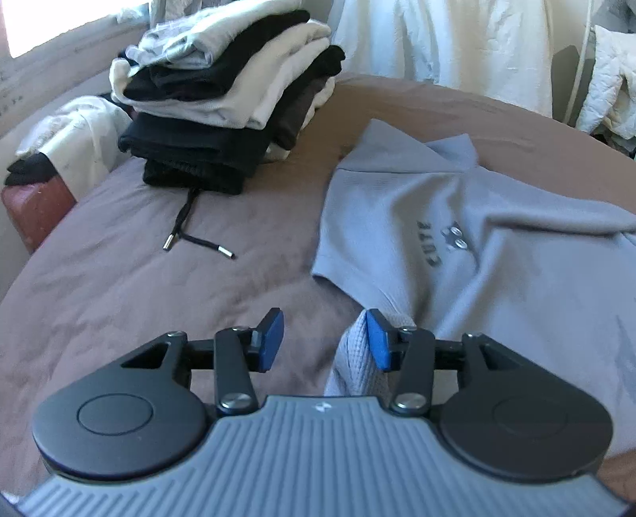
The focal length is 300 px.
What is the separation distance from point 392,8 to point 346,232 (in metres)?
0.90

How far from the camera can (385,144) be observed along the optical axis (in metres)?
0.42

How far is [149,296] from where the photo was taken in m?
0.29

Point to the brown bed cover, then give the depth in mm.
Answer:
(139,298), 285 mm

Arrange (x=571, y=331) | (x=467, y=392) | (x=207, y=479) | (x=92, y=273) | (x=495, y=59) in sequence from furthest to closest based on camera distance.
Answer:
(x=495, y=59)
(x=92, y=273)
(x=571, y=331)
(x=467, y=392)
(x=207, y=479)

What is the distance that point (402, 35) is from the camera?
0.76 metres

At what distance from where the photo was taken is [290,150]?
46.5cm

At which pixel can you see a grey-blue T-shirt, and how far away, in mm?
(457, 247), 283 mm

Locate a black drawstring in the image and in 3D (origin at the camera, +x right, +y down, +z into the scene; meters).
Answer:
(181, 234), at (-0.176, -0.024, 0.343)

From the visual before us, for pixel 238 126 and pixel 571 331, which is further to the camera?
pixel 238 126

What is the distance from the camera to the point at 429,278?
266 mm

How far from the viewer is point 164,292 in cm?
29.1

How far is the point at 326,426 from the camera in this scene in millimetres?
55

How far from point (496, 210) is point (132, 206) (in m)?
0.51

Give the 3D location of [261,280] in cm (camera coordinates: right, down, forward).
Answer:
(-6.3, 2.7, 30.2)

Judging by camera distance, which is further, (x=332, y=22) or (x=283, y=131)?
(x=332, y=22)

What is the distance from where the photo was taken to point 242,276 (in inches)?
12.03

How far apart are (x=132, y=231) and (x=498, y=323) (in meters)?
0.45

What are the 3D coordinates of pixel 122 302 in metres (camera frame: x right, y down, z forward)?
(-0.228, 0.054, 0.281)

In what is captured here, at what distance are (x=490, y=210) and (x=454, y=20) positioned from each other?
0.76 m
